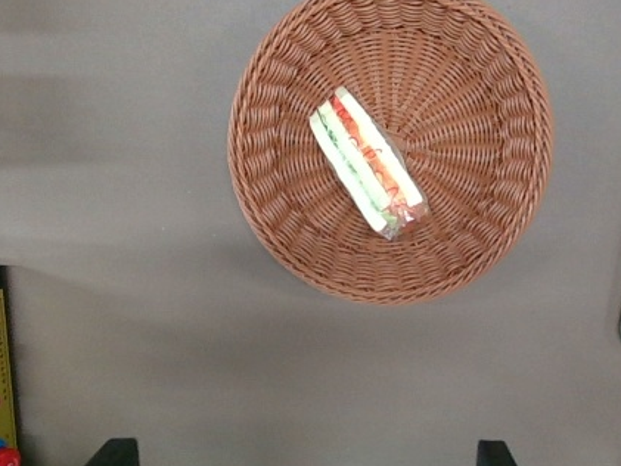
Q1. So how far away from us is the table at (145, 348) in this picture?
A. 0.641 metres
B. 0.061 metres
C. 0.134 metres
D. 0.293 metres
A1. A

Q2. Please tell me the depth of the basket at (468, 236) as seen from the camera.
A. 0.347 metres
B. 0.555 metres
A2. B

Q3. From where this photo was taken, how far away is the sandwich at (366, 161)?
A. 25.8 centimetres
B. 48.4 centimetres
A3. B

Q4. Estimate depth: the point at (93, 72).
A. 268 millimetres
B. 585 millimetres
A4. B

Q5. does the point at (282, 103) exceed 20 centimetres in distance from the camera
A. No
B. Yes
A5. B

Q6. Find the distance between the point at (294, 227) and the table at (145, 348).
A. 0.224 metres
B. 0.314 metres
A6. A

